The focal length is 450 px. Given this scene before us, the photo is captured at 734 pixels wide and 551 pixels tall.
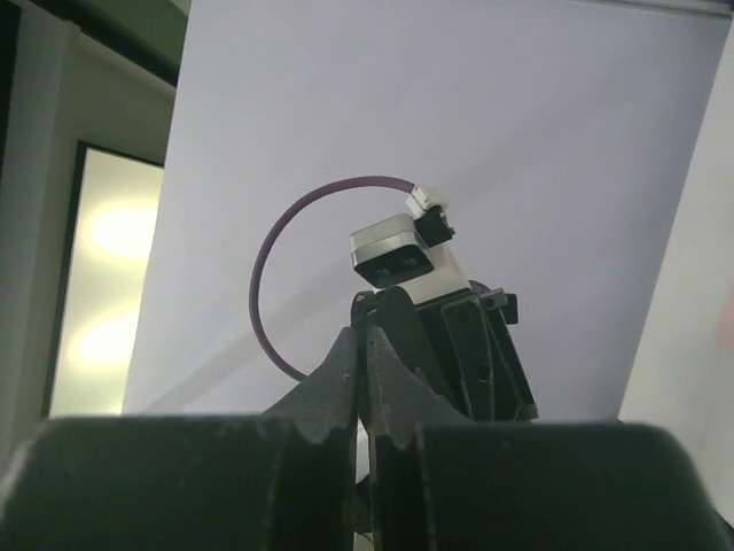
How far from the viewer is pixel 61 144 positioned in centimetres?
192.2

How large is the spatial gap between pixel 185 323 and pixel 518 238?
0.672 metres

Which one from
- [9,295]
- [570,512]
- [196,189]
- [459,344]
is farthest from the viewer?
[9,295]

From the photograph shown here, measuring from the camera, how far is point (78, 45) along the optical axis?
1881 millimetres

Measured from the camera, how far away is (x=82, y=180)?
82.04 inches

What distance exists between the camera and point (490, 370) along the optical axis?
0.253m

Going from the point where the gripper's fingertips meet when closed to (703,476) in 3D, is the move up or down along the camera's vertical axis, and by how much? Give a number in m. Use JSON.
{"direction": "down", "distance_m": 0.202}

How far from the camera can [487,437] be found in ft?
0.108

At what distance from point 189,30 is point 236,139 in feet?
0.766

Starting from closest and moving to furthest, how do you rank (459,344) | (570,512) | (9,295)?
(570,512) → (459,344) → (9,295)

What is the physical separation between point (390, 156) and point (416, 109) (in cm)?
9.6

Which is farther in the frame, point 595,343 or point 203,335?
point 203,335

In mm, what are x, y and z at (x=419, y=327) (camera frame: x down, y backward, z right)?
(28, -273, 31)

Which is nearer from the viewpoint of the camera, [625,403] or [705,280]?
[705,280]

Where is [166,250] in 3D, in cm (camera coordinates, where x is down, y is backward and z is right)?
(-6.2, -90.1, -40.8)

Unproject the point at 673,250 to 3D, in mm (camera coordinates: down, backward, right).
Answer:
(-47, -671, 463)

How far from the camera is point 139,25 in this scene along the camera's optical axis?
201.5cm

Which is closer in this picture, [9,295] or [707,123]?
[707,123]

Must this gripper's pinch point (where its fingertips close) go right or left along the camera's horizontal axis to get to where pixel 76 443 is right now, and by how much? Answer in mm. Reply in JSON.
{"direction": "left", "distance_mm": 20}

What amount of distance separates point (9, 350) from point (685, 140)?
245.9 cm

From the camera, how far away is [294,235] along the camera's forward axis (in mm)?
857

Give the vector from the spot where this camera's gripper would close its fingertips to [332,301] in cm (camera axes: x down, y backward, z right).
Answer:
(2.0, -70.9, -6.8)

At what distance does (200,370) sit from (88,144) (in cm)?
172.6

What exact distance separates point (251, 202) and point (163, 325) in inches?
12.47

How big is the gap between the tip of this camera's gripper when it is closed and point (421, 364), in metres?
0.128

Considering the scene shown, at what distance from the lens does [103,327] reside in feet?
7.494

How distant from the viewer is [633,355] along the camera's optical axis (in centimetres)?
79.2
